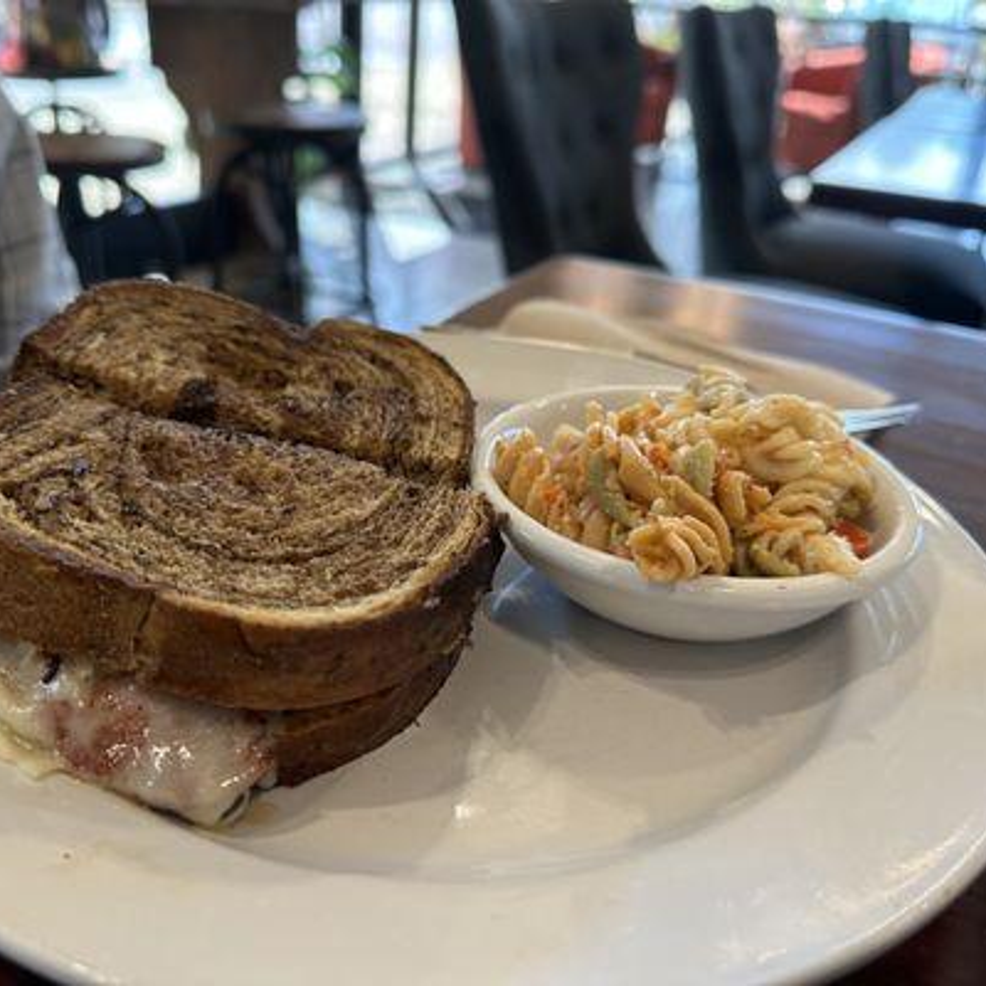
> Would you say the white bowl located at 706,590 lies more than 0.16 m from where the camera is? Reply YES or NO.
YES
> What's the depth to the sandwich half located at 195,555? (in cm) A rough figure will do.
It's roughly 33 cm from the lens.
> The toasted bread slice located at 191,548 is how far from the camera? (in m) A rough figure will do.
I'd say 0.33 m.
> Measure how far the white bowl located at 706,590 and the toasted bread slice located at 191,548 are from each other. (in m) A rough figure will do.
I'd say 0.12 m.
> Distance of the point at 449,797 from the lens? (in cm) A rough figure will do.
31 cm, roughly.
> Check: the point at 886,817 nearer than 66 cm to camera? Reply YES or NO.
YES
